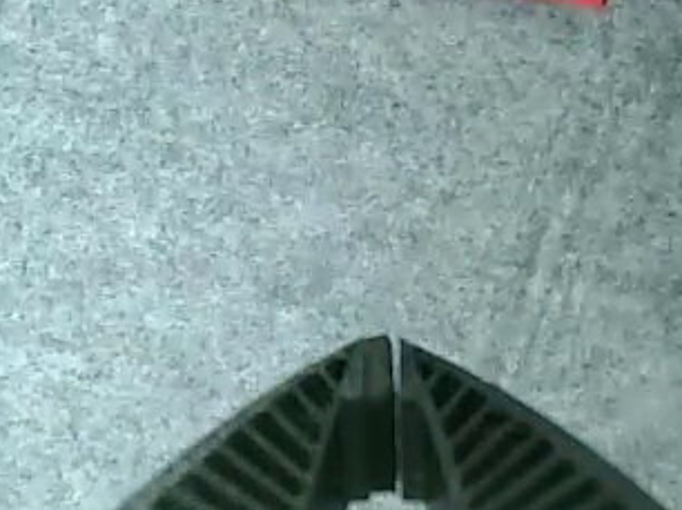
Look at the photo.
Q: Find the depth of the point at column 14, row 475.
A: 30.0 centimeters
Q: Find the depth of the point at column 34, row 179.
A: 29.8 centimeters
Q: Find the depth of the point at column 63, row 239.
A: 29.7 centimeters
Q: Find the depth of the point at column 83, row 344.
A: 29.6 centimeters
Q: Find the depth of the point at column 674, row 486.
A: 26.4 centimeters
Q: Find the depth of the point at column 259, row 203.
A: 28.5 centimeters
